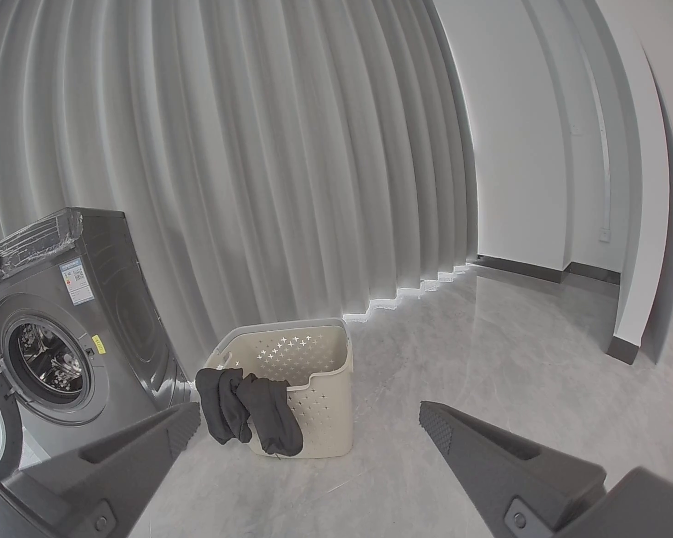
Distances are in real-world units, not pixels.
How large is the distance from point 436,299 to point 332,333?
101.6 cm

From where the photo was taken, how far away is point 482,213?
1809 mm

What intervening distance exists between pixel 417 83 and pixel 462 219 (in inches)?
39.86

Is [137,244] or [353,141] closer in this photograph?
[137,244]

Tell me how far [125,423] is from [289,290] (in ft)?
2.83

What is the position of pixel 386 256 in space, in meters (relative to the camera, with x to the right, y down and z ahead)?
(0.298, -0.078, 1.412)

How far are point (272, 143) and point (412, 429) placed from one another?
3.970 ft

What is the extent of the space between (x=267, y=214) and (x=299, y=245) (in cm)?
21.0

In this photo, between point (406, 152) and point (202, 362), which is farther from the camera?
point (406, 152)

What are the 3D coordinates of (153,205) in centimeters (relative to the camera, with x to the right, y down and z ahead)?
(-75.2, -28.0, 80.9)

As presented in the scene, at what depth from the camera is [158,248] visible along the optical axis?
0.83 metres

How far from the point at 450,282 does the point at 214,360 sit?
1630 millimetres

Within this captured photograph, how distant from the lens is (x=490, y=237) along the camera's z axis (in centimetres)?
181.8

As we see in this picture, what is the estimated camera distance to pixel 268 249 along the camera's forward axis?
1066 millimetres

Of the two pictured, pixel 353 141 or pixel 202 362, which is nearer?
pixel 202 362

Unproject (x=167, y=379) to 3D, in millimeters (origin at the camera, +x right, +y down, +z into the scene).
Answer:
(-610, 399, 681)

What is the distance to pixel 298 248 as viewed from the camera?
3.714ft

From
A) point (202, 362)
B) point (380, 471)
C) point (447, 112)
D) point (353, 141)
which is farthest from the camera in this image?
point (447, 112)

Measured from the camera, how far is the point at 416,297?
1.55 metres

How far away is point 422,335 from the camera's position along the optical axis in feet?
3.70

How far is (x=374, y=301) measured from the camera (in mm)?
1525

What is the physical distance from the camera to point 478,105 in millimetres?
1506

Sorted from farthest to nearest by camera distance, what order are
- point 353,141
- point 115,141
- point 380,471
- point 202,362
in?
point 353,141
point 202,362
point 115,141
point 380,471
